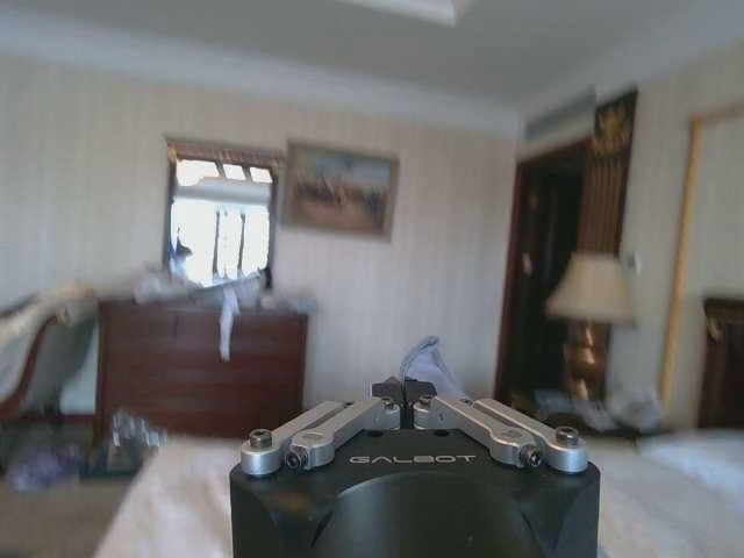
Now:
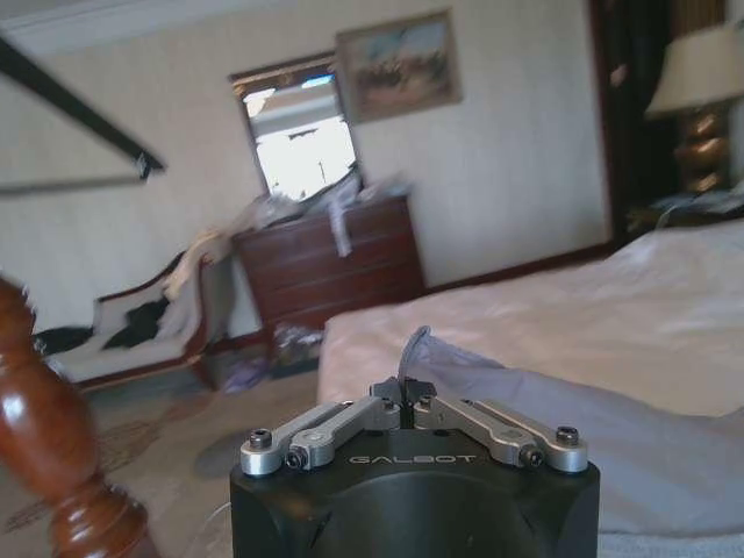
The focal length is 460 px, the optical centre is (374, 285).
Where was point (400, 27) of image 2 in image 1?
[351, 157]
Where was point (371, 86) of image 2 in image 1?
[308, 199]
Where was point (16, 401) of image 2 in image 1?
out of view
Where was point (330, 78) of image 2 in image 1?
[270, 176]
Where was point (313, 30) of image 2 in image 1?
[268, 130]
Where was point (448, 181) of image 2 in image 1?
[355, 311]
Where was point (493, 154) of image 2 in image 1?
[404, 298]
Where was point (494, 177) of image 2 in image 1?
[400, 320]
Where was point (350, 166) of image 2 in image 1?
[262, 270]
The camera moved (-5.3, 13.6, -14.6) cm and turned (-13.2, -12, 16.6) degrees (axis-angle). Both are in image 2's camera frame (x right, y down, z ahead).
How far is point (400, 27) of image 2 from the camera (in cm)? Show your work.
Match in image 1: (351, 157)
Lens distortion: small
Corrected for the turn = (351, 157) rotated by (13.2, 12, -16.6) degrees = (394, 32)
Disparity in x = 394 − 400 = -6 px, too small to triangulate
Depth ≈ 315.0 cm
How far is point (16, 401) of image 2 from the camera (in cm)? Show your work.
Match in image 1: out of view, so can't triangulate
Depth ≈ 41.0 cm
